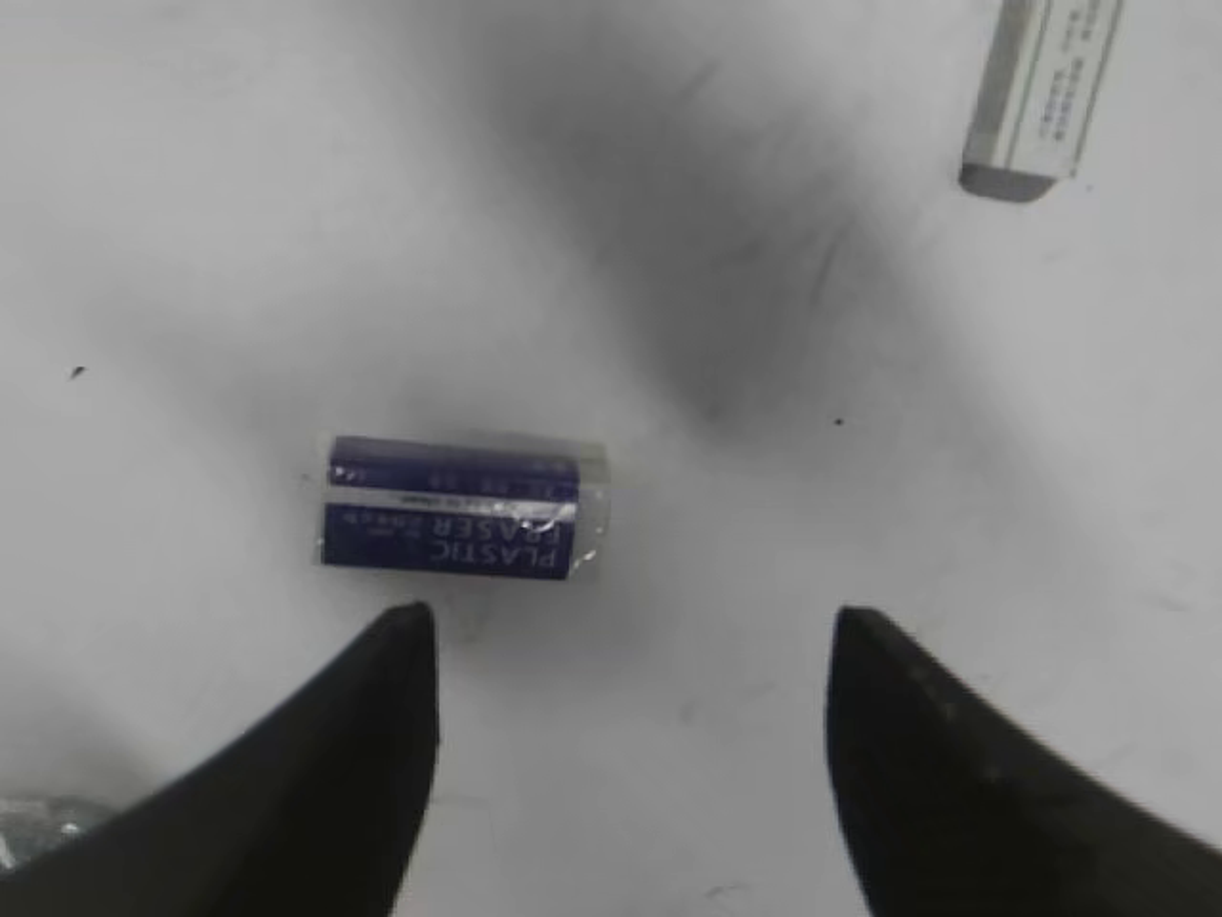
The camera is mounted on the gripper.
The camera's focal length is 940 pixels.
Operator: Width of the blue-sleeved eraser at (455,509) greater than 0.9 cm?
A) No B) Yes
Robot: B) Yes
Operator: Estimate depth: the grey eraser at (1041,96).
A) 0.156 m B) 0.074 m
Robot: A) 0.156 m
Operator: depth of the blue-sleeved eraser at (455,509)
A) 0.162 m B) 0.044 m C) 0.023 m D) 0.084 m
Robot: A) 0.162 m
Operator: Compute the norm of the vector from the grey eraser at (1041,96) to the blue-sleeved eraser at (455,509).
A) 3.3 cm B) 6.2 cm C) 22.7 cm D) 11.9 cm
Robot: D) 11.9 cm
